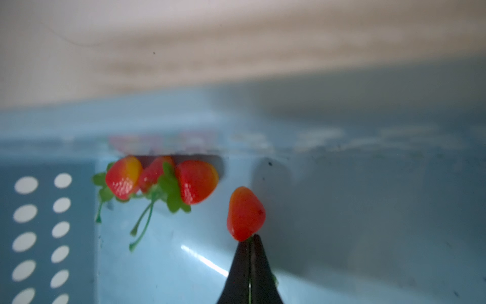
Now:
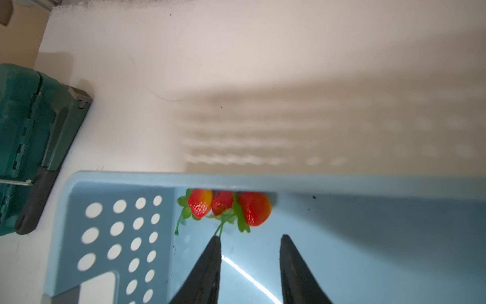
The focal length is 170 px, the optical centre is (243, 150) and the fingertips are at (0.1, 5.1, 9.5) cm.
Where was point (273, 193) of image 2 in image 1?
[219, 160]
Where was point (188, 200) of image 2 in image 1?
[106, 177]
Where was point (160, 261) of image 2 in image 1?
[79, 257]
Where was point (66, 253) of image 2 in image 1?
out of view
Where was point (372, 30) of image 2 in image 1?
out of view
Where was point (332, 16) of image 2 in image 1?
out of view
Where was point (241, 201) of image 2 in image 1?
[176, 174]
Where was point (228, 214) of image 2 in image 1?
[159, 191]
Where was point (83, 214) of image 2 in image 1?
out of view
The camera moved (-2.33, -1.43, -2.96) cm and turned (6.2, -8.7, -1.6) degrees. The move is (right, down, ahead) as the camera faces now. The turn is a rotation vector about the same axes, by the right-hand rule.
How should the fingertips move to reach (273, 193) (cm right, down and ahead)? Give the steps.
In image 1: (219, 160)
Lens distortion: small
Without the rotation = (219, 160) rotated by (-6.2, 8.7, 1.6) degrees = (244, 178)
Parallax in x = 244 - 273 = -29 px
Pixels from centre = 244 - 243 = 1 px
Depth = (focal length × move right - pixels from centre × move ahead) / parallax = (170 × (-2.33) - 1 × (-2.96)) / (-29) = (-396.1 - (-2.96)) / (-29) = -393.14 / (-29) = 13.6 cm
Right of the camera ≈ 2.4 cm
Down from the camera ≈ 3.2 cm
From the fingertips = (right, down, depth) - fingertips = (2.4, 3.2, 13.6) - (0.1, 5.1, 9.5) = (2.3, -1.9, 4.1) cm
Between the fingers? no
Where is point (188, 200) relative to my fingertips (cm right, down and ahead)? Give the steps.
In image 1: (106, 177)
Lens distortion: small
Without the rotation = (106, 177) rotated by (-6.2, 8.7, 1.6) degrees = (141, 189)
Parallax in x = 141 - 188 = -47 px
Pixels from centre = 141 - 243 = -102 px
Depth = (focal length × move right - pixels from centre × move ahead) / parallax = (170 × (-2.33) - (-102) × (-2.96)) / (-47) = (-396.1 - 301.92) / (-47) = -698.02 / (-47) = 14.9 cm
Right of the camera ≈ -4.7 cm
Down from the camera ≈ 4.1 cm
From the fingertips = (right, down, depth) - fingertips = (-4.7, 4.1, 14.9) - (0.1, 5.1, 9.5) = (-4.8, -1.0, 5.4) cm
Between the fingers? no
